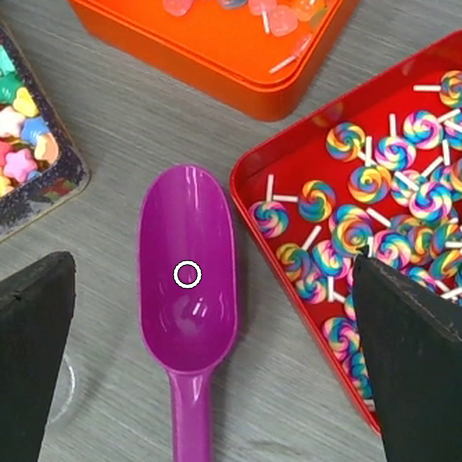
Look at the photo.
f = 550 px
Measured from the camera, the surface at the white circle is 0.338 m away.
